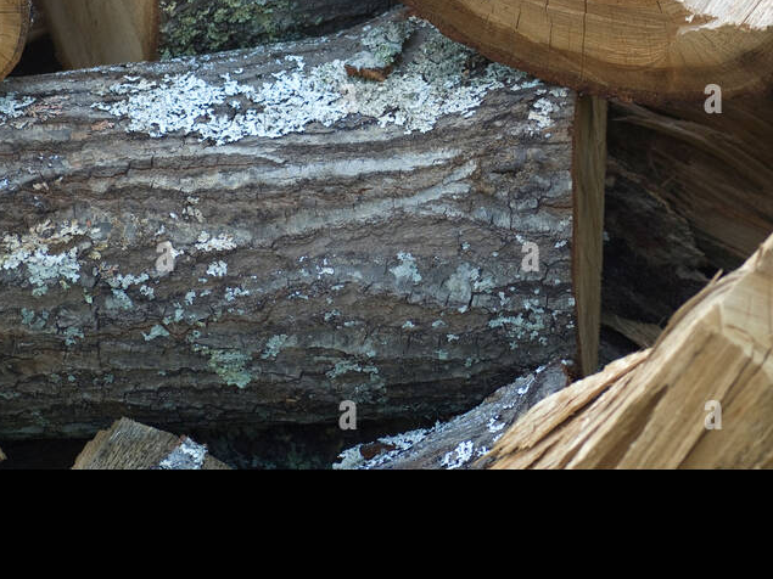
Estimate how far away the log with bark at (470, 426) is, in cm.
413.3
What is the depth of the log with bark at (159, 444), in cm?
410.5
